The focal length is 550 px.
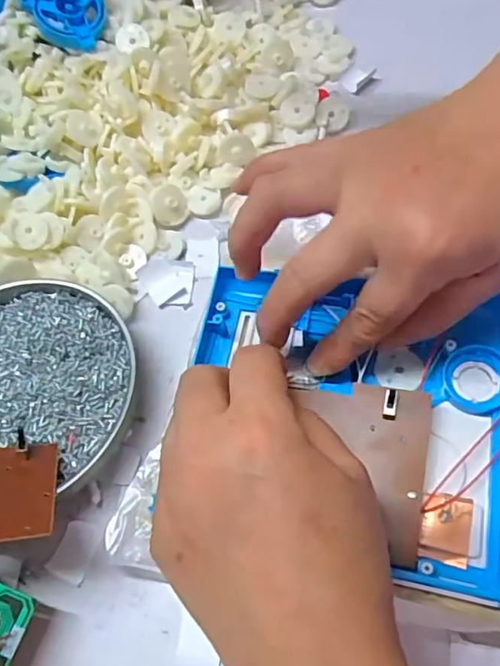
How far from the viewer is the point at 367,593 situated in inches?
6.83

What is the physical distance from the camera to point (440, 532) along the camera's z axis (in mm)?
232

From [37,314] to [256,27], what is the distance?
26.2cm

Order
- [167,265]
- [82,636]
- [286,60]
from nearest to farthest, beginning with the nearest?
[82,636] < [167,265] < [286,60]

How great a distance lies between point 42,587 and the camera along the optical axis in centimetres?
27.2

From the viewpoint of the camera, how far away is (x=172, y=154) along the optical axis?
14.28 inches

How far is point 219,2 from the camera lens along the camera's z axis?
0.414m

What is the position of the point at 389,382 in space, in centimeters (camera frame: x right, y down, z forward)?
(6.7, 2.4, 26.5)

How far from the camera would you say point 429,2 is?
0.416m

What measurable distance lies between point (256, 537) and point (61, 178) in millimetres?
266

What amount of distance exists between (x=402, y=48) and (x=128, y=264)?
25.1cm

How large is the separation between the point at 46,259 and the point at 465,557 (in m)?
0.280

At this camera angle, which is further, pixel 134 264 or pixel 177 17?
pixel 177 17

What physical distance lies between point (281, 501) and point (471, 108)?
16.6 centimetres

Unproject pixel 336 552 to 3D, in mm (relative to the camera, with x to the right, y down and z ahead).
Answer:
(28, 70, 175)

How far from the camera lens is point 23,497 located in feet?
0.811

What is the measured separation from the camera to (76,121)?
349mm

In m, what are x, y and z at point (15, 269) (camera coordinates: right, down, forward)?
(-0.142, -0.038, 0.327)

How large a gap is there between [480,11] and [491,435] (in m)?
0.325

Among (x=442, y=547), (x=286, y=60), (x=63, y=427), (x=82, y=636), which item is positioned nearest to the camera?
(x=442, y=547)

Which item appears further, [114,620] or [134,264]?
[134,264]

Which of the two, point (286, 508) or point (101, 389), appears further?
point (101, 389)

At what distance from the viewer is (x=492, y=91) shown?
0.705 feet
